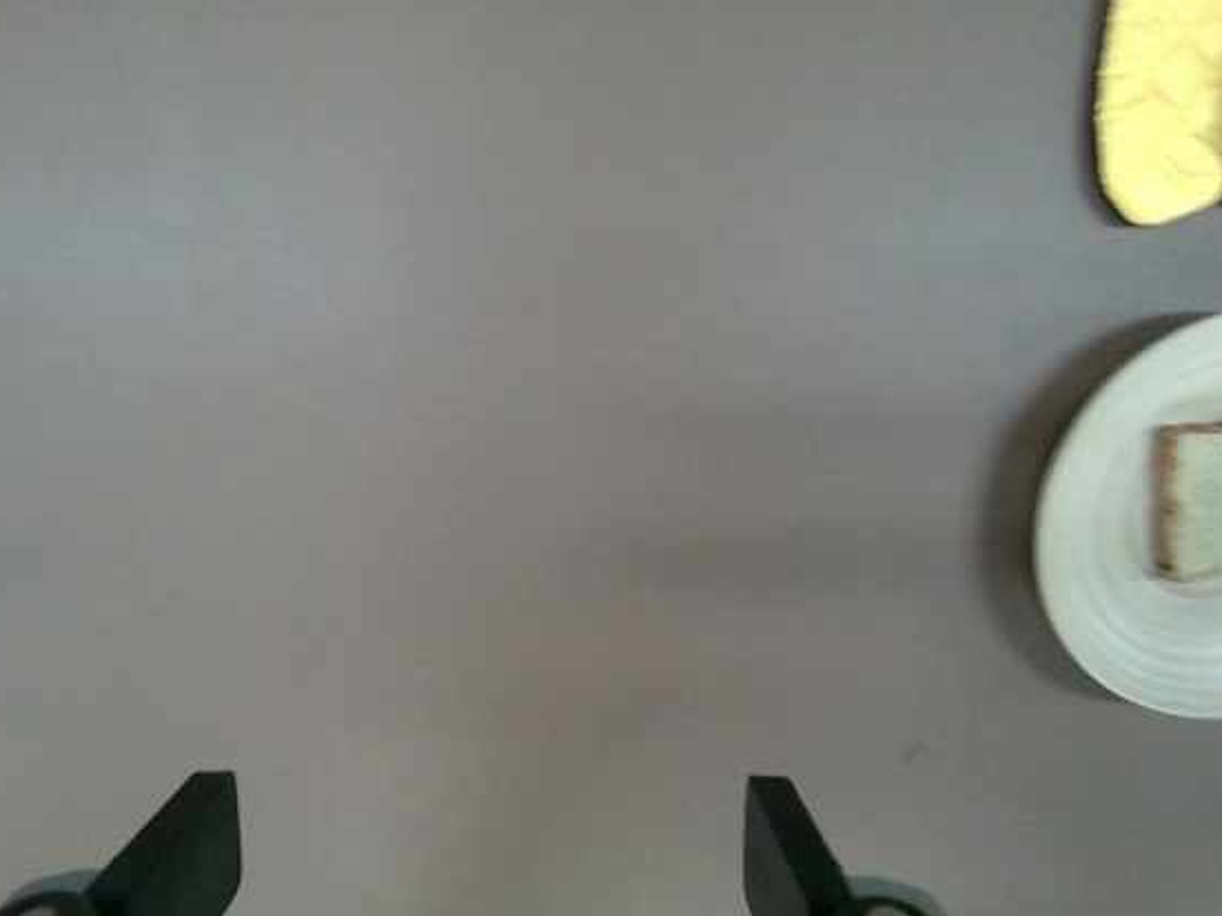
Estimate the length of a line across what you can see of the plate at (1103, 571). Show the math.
Real size: about 26.3 cm
Opposite edges: (1141, 351), (1141, 704)
Apparent size = 704 - 351 = 353 px
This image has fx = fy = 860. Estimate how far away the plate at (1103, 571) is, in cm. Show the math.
Distance = focal length * real size / apparent size = 860 * 26.3 / 353 = 64.1 cm
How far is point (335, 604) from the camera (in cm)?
62.4
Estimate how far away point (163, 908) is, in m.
0.12
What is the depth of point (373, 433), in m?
0.60
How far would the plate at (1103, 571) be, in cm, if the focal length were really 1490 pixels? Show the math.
Distance = focal length * real size / apparent size = 1490 * 26.3 / 353 = 111.0 cm
